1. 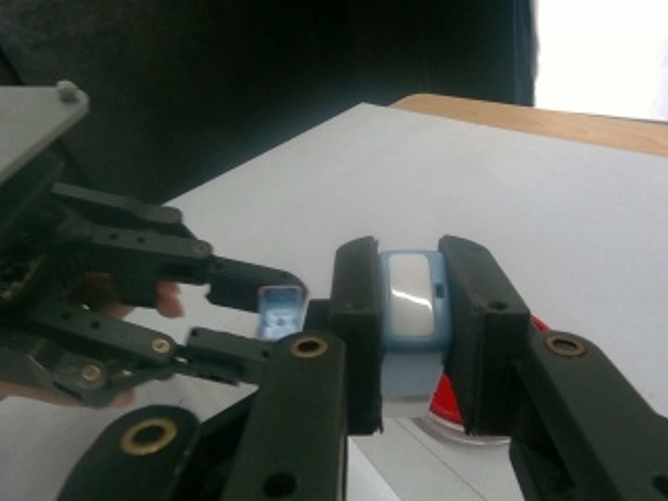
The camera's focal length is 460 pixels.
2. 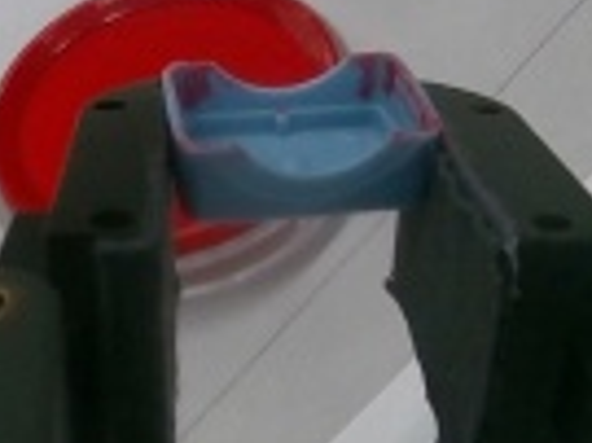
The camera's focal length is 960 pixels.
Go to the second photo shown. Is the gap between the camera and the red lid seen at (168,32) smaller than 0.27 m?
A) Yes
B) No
A)
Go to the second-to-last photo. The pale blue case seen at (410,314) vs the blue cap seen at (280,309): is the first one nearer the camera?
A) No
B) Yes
B)
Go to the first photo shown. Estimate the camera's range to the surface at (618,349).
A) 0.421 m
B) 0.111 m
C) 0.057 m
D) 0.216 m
D)
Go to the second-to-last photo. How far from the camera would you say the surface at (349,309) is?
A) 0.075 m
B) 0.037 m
A)
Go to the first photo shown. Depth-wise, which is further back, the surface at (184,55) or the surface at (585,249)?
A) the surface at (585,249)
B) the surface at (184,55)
B)
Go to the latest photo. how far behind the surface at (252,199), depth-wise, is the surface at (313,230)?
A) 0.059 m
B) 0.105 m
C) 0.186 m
B)
